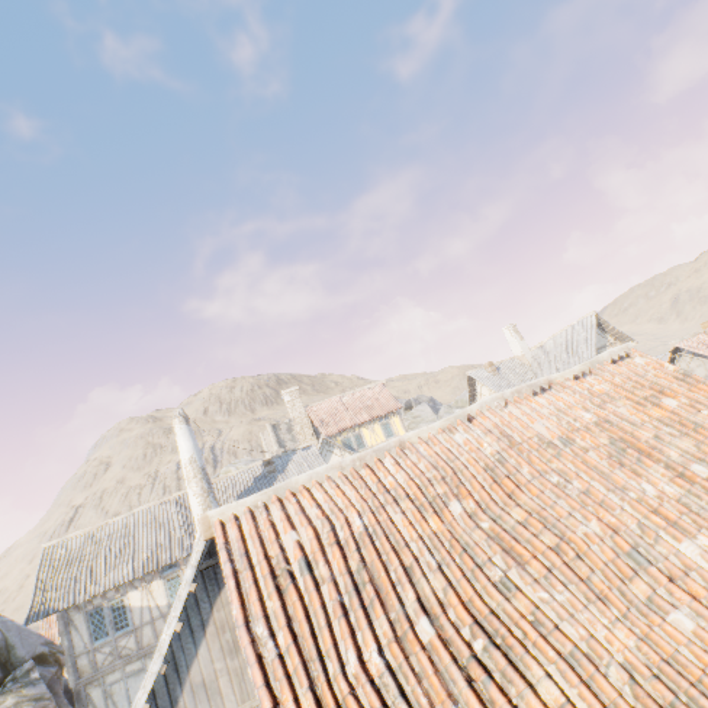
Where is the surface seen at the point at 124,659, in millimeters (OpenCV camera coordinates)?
(-9300, 12460, 19782)

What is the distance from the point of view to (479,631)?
14.5 ft

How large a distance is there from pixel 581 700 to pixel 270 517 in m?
3.74

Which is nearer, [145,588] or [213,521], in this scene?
[213,521]

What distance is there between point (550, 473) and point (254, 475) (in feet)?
70.6

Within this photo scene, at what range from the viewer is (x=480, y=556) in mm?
5112

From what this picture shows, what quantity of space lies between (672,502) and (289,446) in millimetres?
72183

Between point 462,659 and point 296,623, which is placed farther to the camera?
point 296,623

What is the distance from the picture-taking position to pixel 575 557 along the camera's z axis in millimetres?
4918

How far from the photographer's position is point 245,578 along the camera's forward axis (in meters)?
5.31

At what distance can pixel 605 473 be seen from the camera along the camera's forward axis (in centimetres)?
591

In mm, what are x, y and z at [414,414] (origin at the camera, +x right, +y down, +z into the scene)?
(10381, 10434, 78895)

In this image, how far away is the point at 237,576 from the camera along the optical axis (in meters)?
5.35

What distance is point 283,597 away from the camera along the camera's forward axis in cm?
506

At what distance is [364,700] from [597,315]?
31.7 m

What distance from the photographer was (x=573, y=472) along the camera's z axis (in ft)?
19.7

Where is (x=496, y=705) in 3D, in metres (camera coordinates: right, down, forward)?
(1.20, 2.93, 3.91)

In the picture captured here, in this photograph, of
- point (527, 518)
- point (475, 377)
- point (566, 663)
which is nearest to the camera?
point (566, 663)

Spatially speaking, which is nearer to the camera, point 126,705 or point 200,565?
point 200,565

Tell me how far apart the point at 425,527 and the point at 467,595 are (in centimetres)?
93

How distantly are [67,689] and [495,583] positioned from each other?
2224 cm

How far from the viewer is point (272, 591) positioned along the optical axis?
509 cm

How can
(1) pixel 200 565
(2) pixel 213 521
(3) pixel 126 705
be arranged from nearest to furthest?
(2) pixel 213 521, (1) pixel 200 565, (3) pixel 126 705
